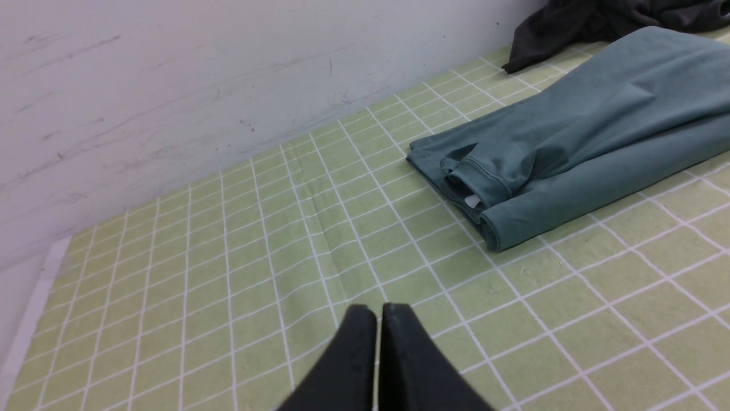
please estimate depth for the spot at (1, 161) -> 68.1 centimetres
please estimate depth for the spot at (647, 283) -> 37.2 centimetres
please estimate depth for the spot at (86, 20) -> 62.9 centimetres
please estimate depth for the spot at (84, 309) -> 57.7 centimetres
